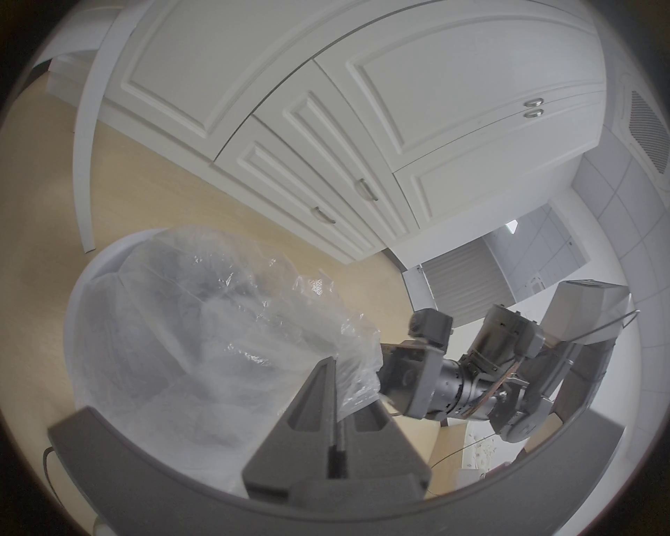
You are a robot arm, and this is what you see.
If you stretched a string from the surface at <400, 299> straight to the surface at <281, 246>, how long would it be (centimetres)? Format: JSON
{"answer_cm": 154.0}
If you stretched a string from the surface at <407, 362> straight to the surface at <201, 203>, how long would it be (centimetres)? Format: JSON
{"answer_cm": 58.1}
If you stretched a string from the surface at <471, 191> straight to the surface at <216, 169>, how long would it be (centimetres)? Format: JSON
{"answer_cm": 94.5}
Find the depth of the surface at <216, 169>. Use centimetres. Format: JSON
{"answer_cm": 42.5}
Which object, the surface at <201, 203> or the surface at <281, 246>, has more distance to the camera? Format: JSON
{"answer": "surface at <281, 246>"}
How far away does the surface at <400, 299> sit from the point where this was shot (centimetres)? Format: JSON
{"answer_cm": 183.5}
